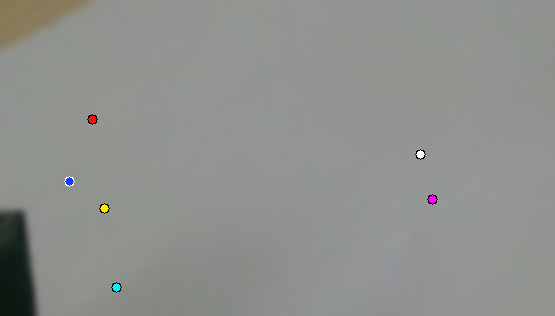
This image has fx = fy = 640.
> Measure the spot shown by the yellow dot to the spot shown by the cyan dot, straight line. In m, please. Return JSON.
{"estimate_m": 0.043}
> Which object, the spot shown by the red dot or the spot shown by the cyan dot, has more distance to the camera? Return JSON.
{"estimate": "spot shown by the red dot"}
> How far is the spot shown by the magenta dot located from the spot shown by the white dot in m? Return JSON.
{"estimate_m": 0.028}
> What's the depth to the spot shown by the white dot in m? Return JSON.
{"estimate_m": 0.315}
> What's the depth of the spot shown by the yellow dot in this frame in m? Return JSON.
{"estimate_m": 0.287}
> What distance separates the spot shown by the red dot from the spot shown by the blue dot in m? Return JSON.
{"estimate_m": 0.042}
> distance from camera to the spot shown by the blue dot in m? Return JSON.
{"estimate_m": 0.297}
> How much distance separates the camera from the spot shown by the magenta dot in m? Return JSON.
{"estimate_m": 0.296}
